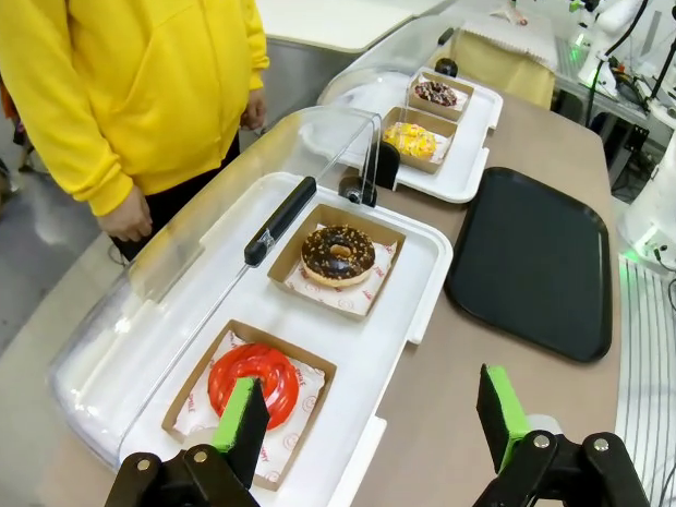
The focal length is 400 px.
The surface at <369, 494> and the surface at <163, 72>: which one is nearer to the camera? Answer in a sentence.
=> The surface at <369, 494> is in front.
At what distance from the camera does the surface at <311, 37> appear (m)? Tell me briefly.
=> 1.053m or so.
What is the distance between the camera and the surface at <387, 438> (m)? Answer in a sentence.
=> I'd estimate 0.381m.
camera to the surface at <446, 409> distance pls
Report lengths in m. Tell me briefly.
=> Approximately 0.404m.
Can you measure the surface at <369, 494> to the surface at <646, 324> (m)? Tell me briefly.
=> Roughly 0.701m in a straight line.
